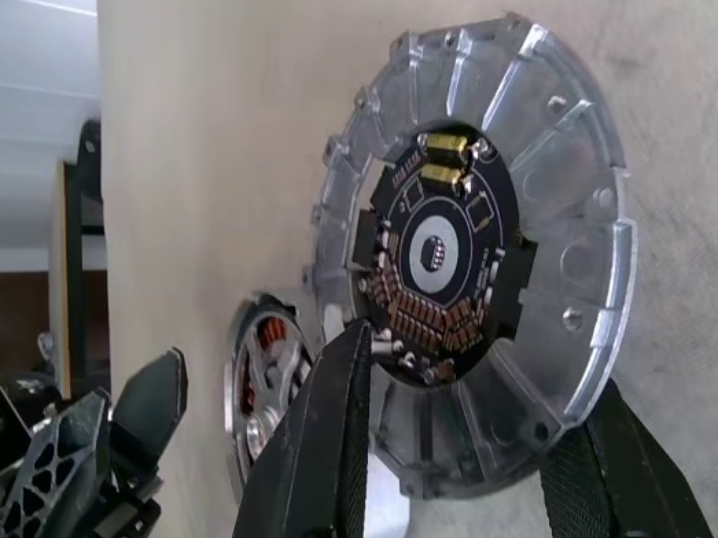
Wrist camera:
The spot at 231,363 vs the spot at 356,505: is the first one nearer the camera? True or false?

False

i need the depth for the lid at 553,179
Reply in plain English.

3.0in from the camera.

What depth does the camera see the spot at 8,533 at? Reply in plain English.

Depth: 7.4in.

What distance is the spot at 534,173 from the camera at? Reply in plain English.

Maybe 3.1in.

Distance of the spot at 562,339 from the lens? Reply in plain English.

Estimated at 2.8in.

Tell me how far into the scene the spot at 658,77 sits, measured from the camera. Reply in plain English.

Maybe 3.6in.

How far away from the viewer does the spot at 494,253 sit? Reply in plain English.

It's roughly 3.4in from the lens.

